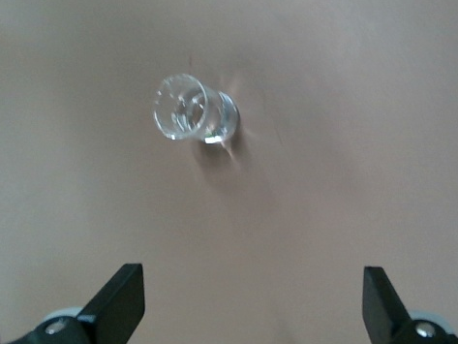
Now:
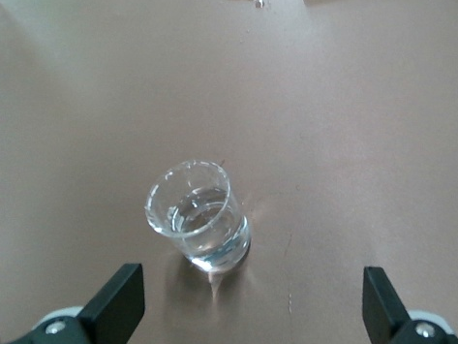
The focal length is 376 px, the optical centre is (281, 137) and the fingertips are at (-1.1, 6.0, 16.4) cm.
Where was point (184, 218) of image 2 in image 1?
[185, 115]
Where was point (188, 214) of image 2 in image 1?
[186, 111]
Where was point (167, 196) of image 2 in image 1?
[165, 107]
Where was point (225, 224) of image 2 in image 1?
[214, 106]
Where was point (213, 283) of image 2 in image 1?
[226, 146]
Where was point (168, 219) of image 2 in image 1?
[175, 123]
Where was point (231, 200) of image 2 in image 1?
[211, 93]
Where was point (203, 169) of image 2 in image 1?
[178, 83]
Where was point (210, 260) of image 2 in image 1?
[218, 135]
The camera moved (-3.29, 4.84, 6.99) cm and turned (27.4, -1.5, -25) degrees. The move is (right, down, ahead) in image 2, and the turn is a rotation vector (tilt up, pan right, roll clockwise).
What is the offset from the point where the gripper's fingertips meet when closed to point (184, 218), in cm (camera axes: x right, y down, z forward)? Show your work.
Same point in image 1: (185, 115)
Lens distortion: small
With the camera's turn undone = (185, 115) rotated by (-27.4, 1.5, 25) degrees = (168, 257)
Shift in y = 257 - 218 = 39 px
Pixels from centre = 257 - 137 = 120 px
Depth = (focal length * move down - pixels from centre * move ahead) / shift = (376 * 4.84 - 120 * 6.99) / 39 = (1819.84 - 838.8) / 39 = 981.04 / 39 = 25.2 cm
Right of the camera = (x - centre x) * depth / focal length = (184 - 281) * 25.2 / 376 = -6.5 cm
Down from the camera = (y - centre y) * depth / focal length = (218 - 137) * 25.2 / 376 = 5.4 cm
Offset = (right, down, depth) - fingertips = (-6.5, 5.4, 25.2) - (-1.1, 6.0, 16.4) = (-5.4, -0.6, 8.8) cm
Between the fingers? no
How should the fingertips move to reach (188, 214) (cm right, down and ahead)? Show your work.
Same point in image 1: (186, 111)
Lens distortion: small
With the camera's turn undone = (186, 111) rotated by (-27.4, 1.5, 25) degrees = (171, 253)
Shift in y = 253 - 214 = 39 px
Pixels from centre = 253 - 137 = 116 px
Depth = (focal length * move down - pixels from centre * move ahead) / shift = (376 * 4.84 - 116 * 6.99) / 39 = (1819.84 - 810.84) / 39 = 1009 / 39 = 25.9 cm
Right of the camera = (x - centre x) * depth / focal length = (188 - 281) * 25.9 / 376 = -6.4 cm
Down from the camera = (y - centre y) * depth / focal length = (214 - 137) * 25.9 / 376 = 5.3 cm
Offset = (right, down, depth) - fingertips = (-6.4, 5.3, 25.9) - (-1.1, 6.0, 16.4) = (-5.3, -0.7, 9.5) cm
Between the fingers? no
